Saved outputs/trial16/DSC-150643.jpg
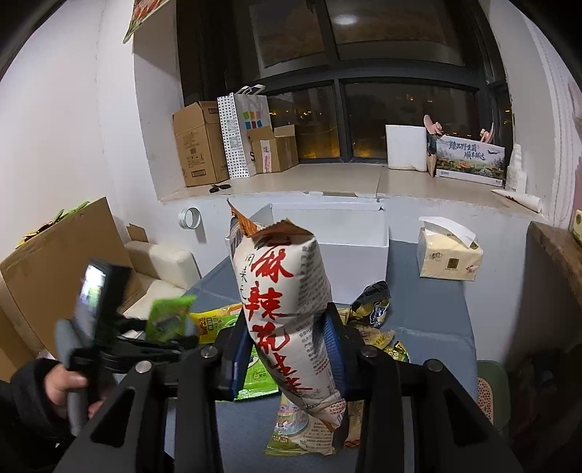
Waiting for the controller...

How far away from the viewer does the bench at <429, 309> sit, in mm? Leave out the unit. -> 322
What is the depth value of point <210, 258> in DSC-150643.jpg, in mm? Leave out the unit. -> 904
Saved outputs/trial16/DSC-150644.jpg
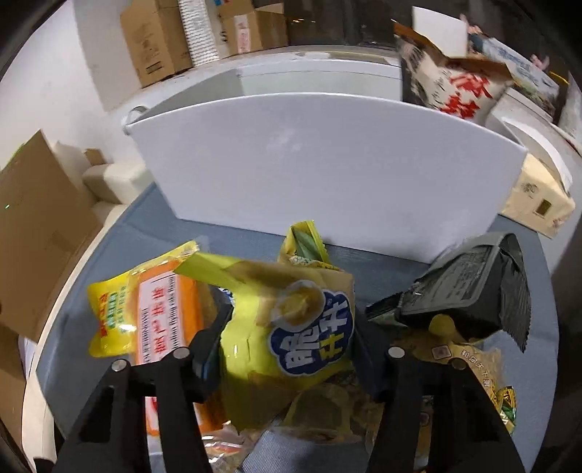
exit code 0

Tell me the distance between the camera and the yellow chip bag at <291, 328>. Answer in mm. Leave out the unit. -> 78
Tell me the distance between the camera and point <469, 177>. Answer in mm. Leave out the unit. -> 90
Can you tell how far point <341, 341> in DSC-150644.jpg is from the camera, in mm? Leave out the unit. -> 87
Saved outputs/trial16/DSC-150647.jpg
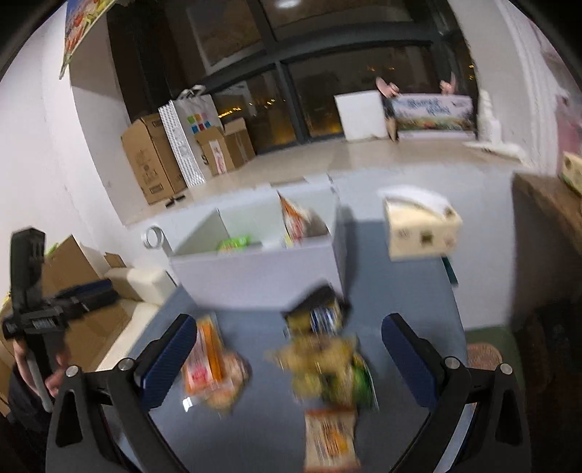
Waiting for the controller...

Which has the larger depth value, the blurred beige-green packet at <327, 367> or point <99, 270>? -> point <99, 270>
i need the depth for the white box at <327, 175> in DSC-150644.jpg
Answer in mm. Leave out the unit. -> 127
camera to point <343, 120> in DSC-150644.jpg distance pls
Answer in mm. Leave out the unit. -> 94
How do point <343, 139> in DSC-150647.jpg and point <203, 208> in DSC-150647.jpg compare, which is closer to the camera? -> point <203, 208> in DSC-150647.jpg
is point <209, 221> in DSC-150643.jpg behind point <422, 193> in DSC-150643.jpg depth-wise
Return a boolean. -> True
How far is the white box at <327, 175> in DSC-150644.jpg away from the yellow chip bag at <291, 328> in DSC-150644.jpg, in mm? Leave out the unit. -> 91
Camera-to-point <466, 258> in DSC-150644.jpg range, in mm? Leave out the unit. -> 89
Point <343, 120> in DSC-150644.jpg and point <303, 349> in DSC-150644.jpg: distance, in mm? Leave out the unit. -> 106
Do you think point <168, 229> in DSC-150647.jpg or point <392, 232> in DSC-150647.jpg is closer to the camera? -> point <392, 232> in DSC-150647.jpg
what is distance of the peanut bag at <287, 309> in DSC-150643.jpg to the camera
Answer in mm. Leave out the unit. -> 86
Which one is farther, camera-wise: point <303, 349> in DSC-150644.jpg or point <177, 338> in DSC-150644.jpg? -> point <177, 338> in DSC-150644.jpg
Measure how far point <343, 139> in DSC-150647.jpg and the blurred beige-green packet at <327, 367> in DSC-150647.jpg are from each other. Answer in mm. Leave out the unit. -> 856
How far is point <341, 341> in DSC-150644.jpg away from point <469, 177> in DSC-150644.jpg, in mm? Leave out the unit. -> 114
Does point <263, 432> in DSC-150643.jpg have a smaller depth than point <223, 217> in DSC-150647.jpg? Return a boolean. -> True
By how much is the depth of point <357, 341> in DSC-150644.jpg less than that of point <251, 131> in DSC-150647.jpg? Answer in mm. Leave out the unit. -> 891
